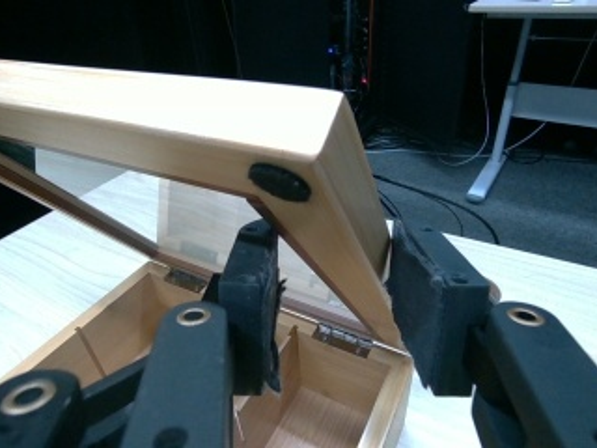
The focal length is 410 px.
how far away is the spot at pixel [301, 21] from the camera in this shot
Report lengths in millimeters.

1539 mm from the camera.

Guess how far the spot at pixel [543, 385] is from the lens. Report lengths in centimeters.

About 5.3 cm from the camera.

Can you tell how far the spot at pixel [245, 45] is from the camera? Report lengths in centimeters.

152.8 cm from the camera.

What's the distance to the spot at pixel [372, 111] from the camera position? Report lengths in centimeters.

Looks like 216.9 cm.

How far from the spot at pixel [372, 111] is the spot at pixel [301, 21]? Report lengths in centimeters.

roughly 75.6 cm

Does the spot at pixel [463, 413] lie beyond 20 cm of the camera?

Yes

